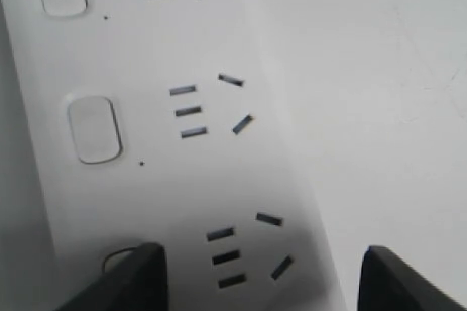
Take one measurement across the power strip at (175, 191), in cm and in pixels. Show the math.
True size ≈ 6.6 cm
Endpoints: (52, 230), (293, 155)
Size in the image = √((293 - 52)² + (230 - 155)²) = 252 px
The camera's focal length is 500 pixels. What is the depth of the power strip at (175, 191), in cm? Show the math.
Distance = focal length × true size / size in the image = 500 × 6.6 / 252 = 13.1 cm
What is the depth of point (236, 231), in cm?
13.4
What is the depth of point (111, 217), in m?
0.126
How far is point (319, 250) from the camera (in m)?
0.139
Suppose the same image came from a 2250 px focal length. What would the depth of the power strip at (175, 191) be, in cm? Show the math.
Distance = focal length × true size / size in the image = 2250 × 6.6 / 252 = 58.9 cm
